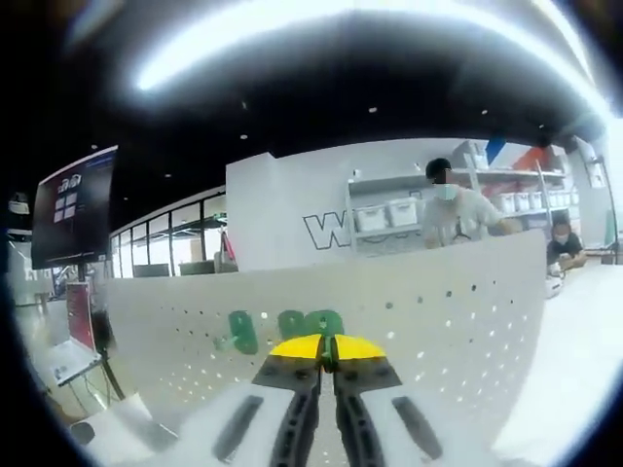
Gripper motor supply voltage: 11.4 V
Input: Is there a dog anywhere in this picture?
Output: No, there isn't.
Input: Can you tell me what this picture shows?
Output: A wide-angle view of a bright indoor workspace shows a gripper in front of a pale board with holes and green pieces on it, with two people wearing masks beyond it.
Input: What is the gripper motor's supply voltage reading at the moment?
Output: 11.4 V
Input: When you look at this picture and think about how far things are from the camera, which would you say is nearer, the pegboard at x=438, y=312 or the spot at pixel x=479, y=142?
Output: the pegboard at x=438, y=312
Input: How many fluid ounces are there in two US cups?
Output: 16 fluid ounces
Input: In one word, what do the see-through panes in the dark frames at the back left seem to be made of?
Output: Glass
